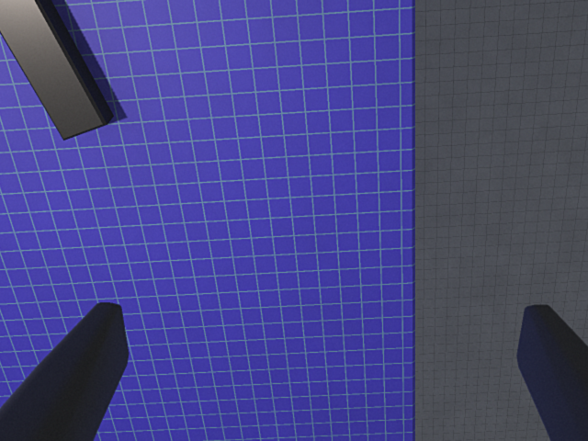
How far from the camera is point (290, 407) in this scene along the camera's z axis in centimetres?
46.5

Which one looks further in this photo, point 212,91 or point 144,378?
point 144,378

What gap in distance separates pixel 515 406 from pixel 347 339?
4.277 ft

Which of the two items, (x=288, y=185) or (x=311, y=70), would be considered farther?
(x=288, y=185)

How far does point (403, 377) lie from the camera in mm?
448

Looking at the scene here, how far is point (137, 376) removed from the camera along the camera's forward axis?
45.6 centimetres

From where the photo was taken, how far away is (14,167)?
1.261 ft

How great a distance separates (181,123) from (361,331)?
17.2cm

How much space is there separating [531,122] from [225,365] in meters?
0.973

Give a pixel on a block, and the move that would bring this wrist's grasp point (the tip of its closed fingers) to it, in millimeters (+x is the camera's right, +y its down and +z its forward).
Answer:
(51, 64), offset (-124, -97, 216)

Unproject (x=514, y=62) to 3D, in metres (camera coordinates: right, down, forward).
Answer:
(0.393, -0.282, 1.192)

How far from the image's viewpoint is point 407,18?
13.20 inches

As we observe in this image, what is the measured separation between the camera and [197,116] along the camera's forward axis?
365mm

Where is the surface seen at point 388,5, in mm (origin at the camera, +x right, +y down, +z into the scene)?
(46, -106, 333)

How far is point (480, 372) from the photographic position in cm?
154.0

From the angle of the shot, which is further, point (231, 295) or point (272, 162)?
point (231, 295)

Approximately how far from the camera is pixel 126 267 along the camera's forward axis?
41.4cm

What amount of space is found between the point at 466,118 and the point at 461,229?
0.236 m
